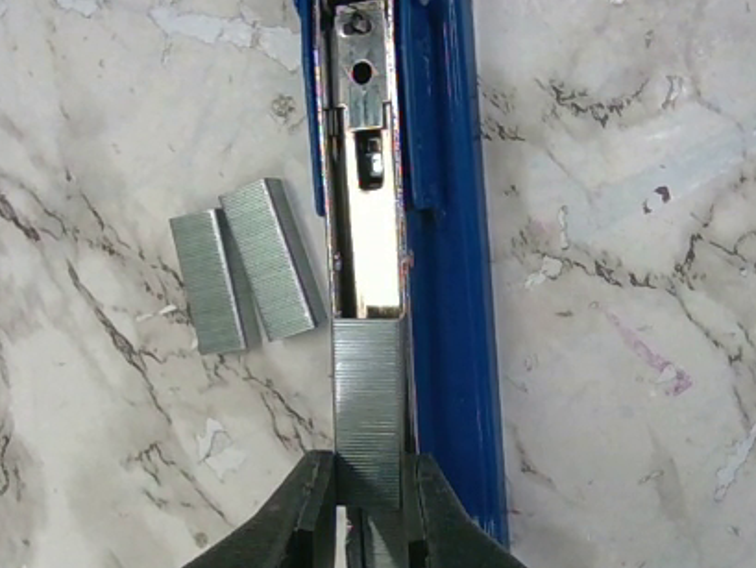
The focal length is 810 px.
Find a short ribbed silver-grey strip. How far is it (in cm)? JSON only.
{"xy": [259, 219], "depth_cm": 17.9}
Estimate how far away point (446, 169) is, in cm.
16.1
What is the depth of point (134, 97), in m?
0.19
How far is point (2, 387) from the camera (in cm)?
21.7
